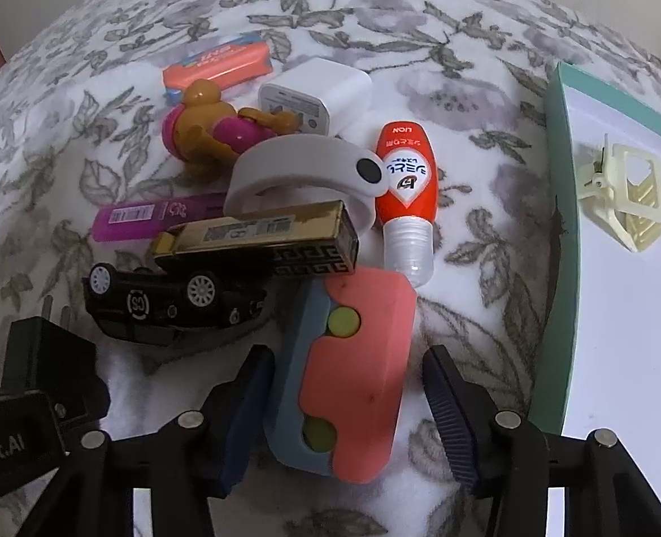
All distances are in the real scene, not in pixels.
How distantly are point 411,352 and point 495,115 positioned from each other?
0.480ft

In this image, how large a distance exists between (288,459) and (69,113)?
296mm

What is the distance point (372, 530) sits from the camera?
9.6 cm

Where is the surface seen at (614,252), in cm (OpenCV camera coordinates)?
(14.0, -0.7, 12.9)

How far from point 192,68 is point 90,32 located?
32.2 cm

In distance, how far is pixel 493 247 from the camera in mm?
138

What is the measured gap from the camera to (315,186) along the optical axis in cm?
10.6

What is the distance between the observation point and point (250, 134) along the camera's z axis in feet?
0.42

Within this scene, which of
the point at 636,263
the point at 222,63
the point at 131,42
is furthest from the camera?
the point at 131,42

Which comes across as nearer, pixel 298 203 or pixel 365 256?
pixel 298 203

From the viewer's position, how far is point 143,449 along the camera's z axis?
0.222 ft

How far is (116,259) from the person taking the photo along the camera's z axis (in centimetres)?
14.6

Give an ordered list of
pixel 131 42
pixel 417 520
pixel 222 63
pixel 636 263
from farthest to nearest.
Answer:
pixel 131 42 → pixel 222 63 → pixel 636 263 → pixel 417 520

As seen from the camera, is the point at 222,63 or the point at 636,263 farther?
the point at 222,63

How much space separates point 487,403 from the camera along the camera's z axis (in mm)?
82

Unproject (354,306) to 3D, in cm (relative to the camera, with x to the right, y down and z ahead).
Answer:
(0.8, 1.2, 11.1)

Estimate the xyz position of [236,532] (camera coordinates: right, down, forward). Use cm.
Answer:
(-3.5, 9.7, 9.7)

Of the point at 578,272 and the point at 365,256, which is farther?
the point at 365,256

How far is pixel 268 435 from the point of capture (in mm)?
101

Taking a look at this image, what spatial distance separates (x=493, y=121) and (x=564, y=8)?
304 mm

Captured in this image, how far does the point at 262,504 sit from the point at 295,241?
93 mm

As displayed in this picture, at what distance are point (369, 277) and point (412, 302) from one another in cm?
1.7

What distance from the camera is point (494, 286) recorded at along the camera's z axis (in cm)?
13.1
